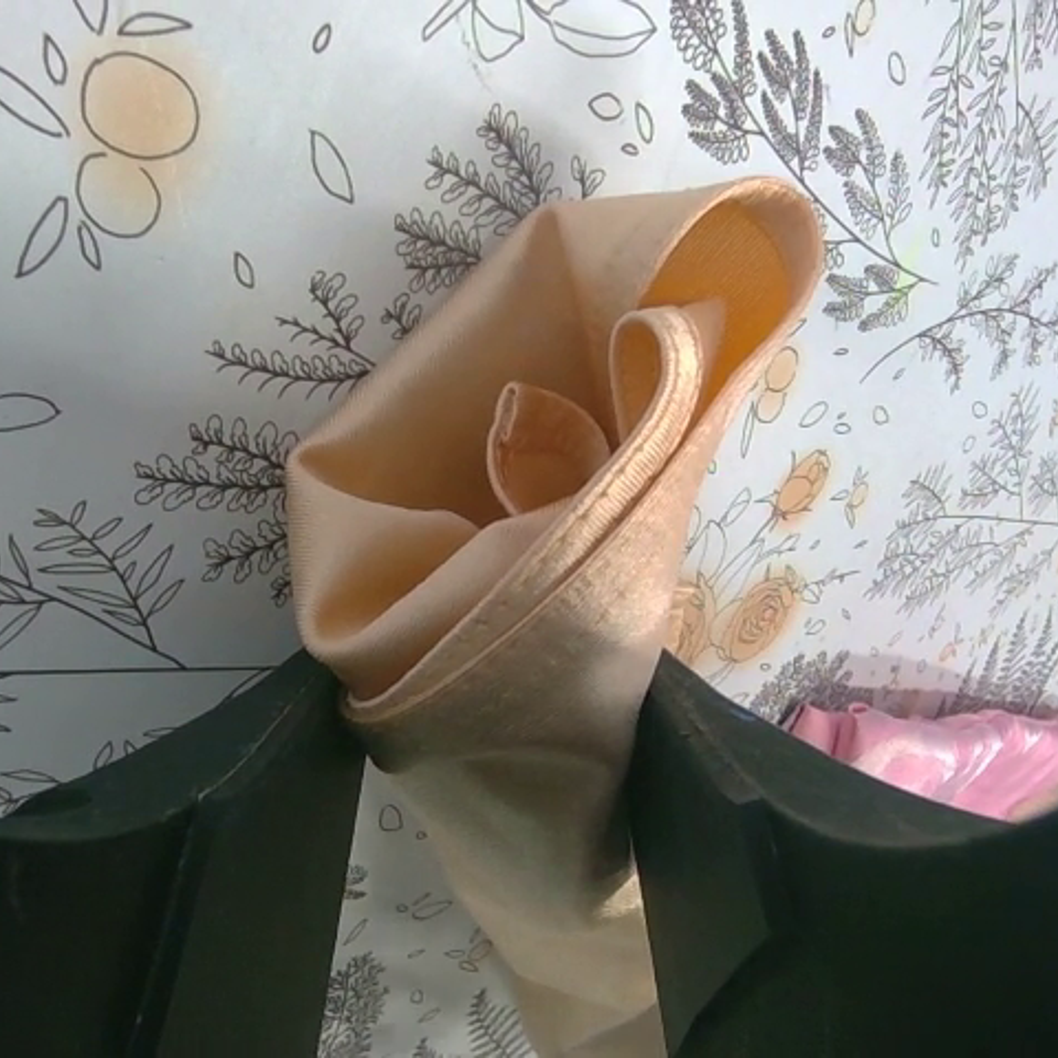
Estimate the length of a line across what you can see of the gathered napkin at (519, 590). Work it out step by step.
Physical span ≈ 5.3 cm
Edge pixels: (291, 545), (669, 620)
Apparent span = √((669 - 291)² + (620 - 545)²) = 385 px
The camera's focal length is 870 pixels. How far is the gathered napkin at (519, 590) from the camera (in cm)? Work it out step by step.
Depth = focal length · physical span / apparent span = 870 · 5.3 / 385 = 12.0 cm
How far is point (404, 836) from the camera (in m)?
0.185
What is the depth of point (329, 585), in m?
0.118
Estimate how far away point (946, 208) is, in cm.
19.9
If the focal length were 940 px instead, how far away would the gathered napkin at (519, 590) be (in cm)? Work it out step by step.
Depth = focal length · physical span / apparent span = 940 · 5.3 / 385 = 12.9 cm
